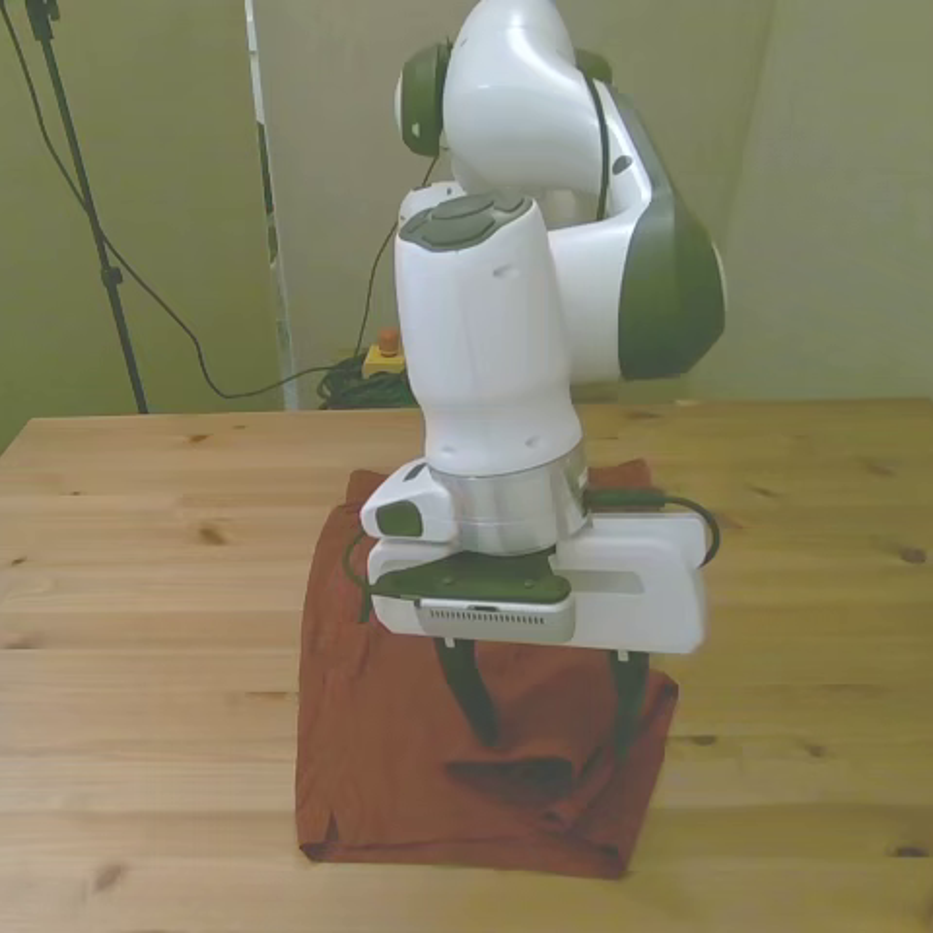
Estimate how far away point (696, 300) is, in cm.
42.3
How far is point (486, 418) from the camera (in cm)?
38.8
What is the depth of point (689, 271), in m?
0.420
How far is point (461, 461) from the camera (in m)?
0.403
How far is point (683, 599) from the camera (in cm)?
40.9
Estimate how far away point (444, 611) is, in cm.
48.1
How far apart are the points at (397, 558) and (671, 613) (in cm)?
16.0
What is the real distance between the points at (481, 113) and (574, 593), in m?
0.360
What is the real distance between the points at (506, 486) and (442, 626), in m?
0.130
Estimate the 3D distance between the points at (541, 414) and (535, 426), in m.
0.007
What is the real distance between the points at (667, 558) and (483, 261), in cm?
18.3
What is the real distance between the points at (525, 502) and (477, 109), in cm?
32.9
